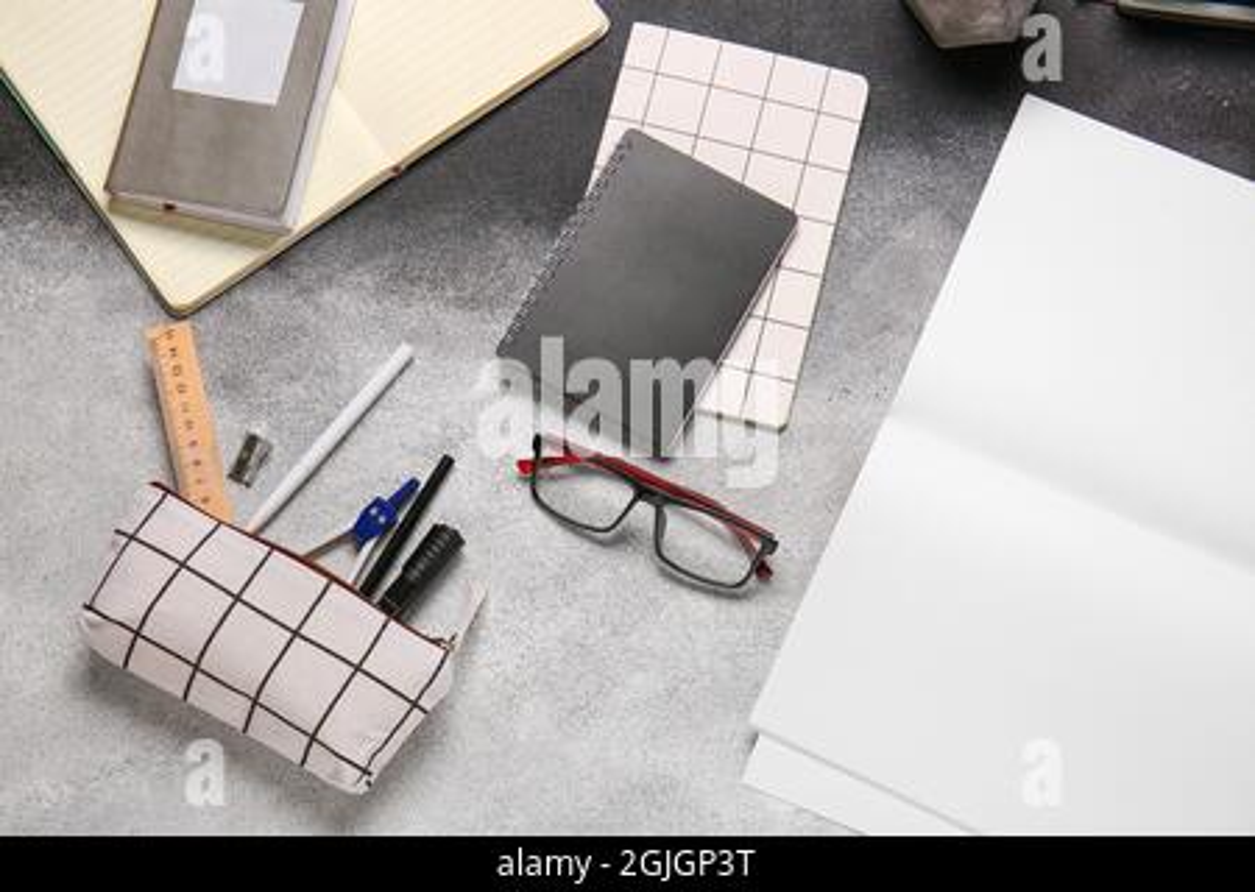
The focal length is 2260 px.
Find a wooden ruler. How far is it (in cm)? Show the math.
Position in the image: (188, 419)
Edge pixels: (165, 327), (216, 517)
Span in the image = √((216 - 165)² + (517 - 327)²) = 197 px
Actual span ≈ 10.2 cm
Depth = focal length × actual span / span in the image = 2260 × 10.2 / 197 = 117.0 cm
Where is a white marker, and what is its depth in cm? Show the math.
Position in the image: (330, 439)
Edge pixels: (249, 531), (411, 347)
Span in the image = √((411 - 249)² + (531 - 347)²) = 245 px
Actual span ≈ 12.7 cm
Depth = focal length × actual span / span in the image = 2260 × 12.7 / 245 = 117.2 cm
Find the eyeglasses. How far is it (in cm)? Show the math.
Position in the image: (673, 514)
Edge pixels: (520, 461), (771, 570)
Span in the image = √((771 - 520)² + (570 - 461)²) = 274 px
Actual span ≈ 14.1 cm
Depth = focal length × actual span / span in the image = 2260 × 14.1 / 274 = 116.3 cm
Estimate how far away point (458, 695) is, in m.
1.15
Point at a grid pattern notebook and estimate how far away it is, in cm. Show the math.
Position in the image: (762, 154)
Edge pixels: (723, 43), (787, 422)
Span in the image = √((787 - 723)² + (422 - 43)²) = 384 px
Actual span ≈ 20.5 cm
Depth = focal length × actual span / span in the image = 2260 × 20.5 / 384 = 120.7 cm
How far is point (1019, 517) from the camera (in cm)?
114.9
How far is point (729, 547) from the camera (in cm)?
116.1
